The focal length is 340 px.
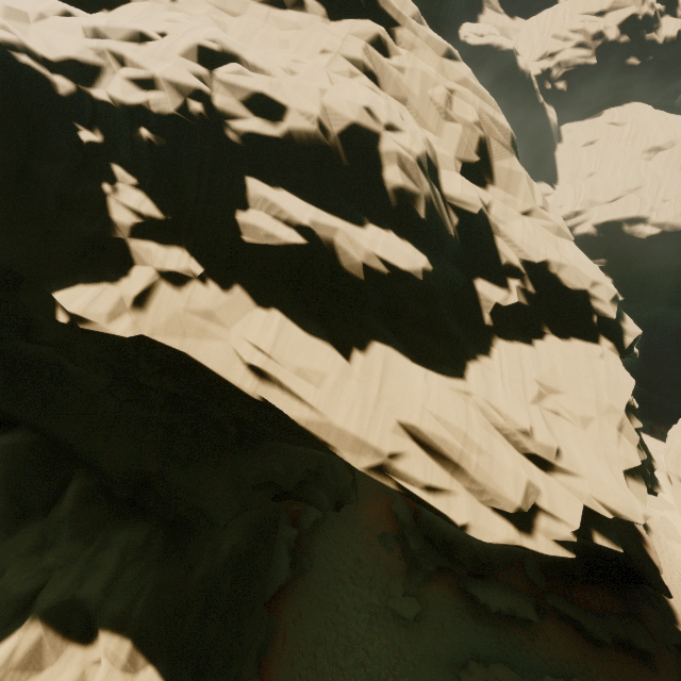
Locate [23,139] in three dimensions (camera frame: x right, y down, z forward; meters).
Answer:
(-8.85, -5.61, 9.52)

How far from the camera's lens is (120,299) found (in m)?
8.97

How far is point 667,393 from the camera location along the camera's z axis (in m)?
52.6

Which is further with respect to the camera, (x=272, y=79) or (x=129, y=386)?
(x=129, y=386)

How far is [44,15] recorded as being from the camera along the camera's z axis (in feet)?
31.9

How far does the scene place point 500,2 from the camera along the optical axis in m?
55.9

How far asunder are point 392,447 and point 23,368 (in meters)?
12.1

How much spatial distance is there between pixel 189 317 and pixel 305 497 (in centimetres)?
811

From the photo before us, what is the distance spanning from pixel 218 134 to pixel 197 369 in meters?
6.49

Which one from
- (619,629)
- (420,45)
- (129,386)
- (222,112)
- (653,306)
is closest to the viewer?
(222,112)

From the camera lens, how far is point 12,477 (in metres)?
10.4

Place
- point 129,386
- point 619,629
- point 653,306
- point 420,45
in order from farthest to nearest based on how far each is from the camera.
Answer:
point 653,306
point 619,629
point 420,45
point 129,386

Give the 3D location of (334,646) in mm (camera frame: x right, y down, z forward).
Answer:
(-286, 14951, 16641)

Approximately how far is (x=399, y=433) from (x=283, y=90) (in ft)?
32.7

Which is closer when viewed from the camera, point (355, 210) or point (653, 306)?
point (355, 210)

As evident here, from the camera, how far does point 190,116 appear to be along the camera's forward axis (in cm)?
909

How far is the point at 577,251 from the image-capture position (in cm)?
1362

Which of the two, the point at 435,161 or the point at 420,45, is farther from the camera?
the point at 420,45

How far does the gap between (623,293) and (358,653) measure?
180 feet

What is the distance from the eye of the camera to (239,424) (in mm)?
11391

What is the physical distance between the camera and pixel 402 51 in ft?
44.4

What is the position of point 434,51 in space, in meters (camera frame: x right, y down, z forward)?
(3.88, -11.89, 14.02)

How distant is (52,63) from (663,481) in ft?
184
